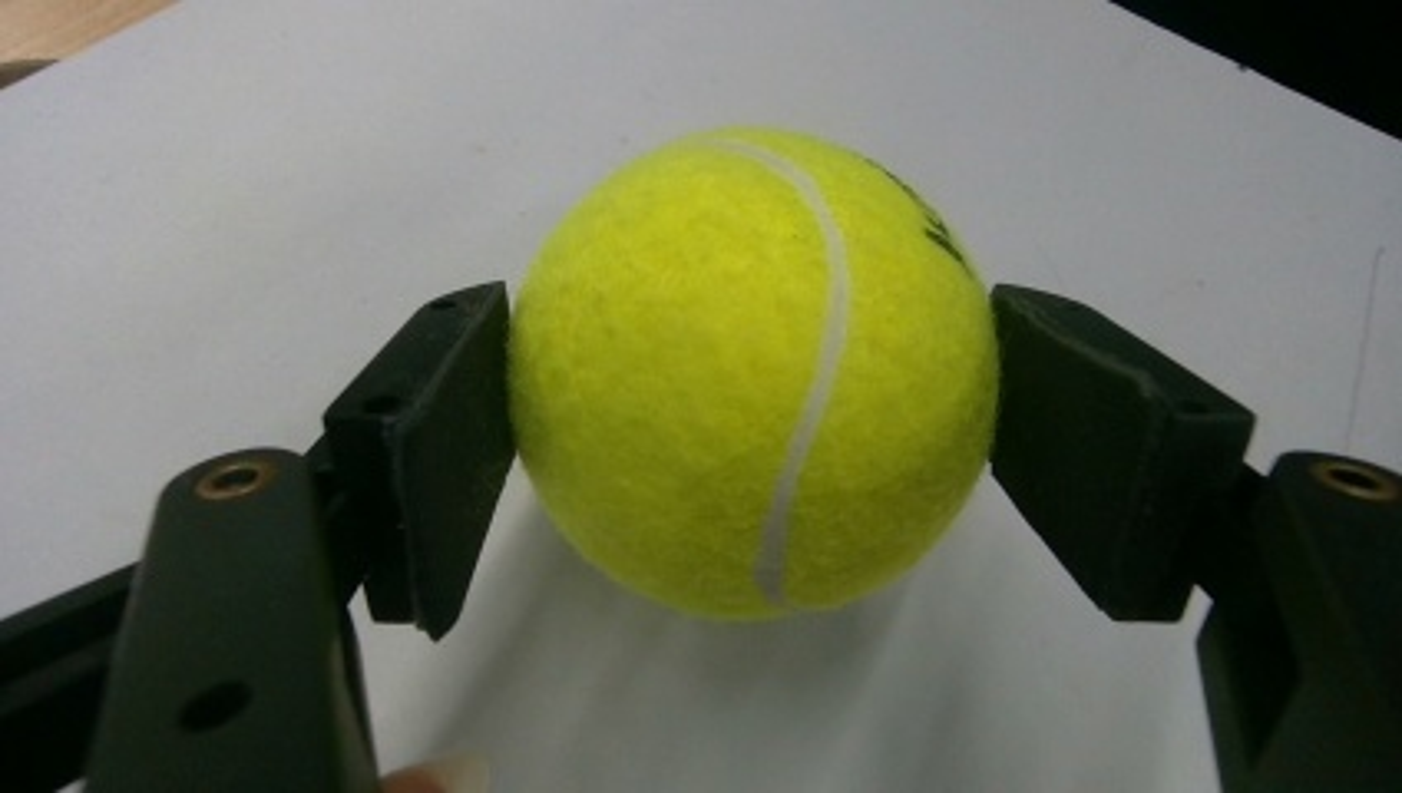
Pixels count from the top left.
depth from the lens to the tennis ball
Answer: 0.066 meters.
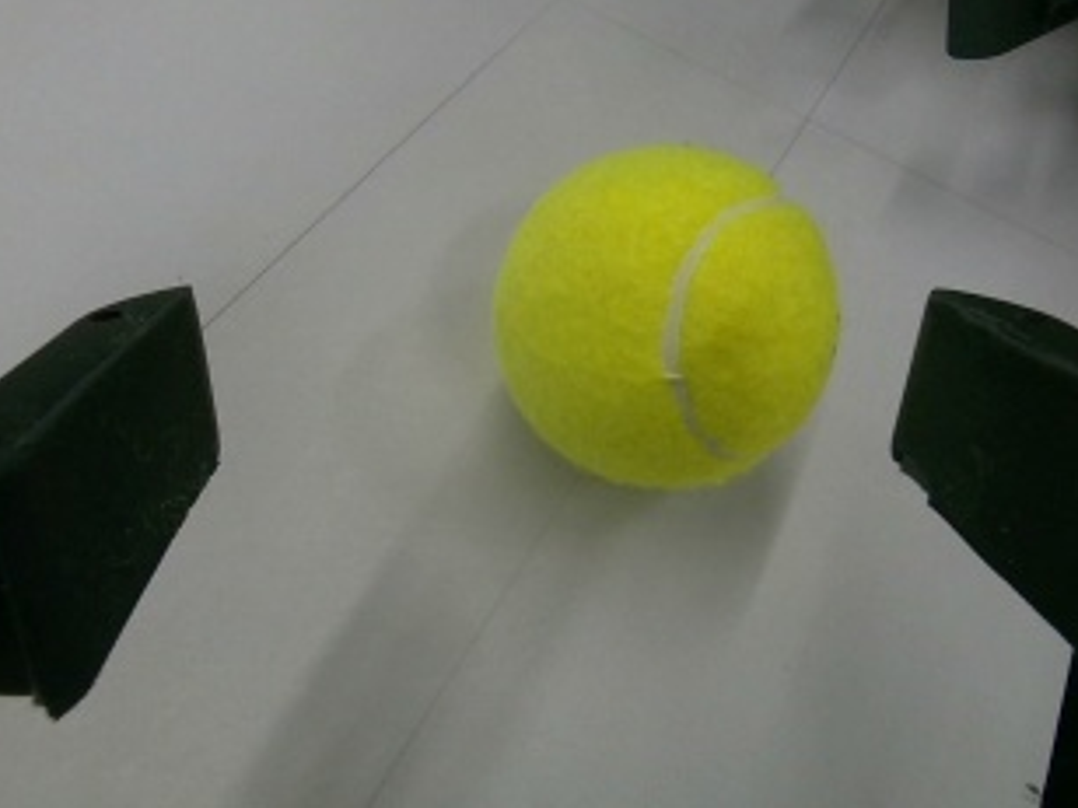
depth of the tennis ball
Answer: 0.123 meters.
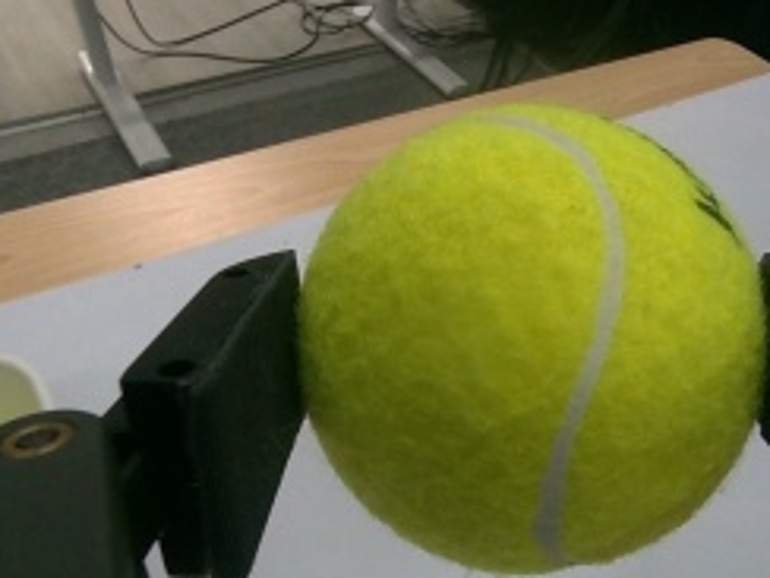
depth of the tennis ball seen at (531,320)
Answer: 0.067 meters.
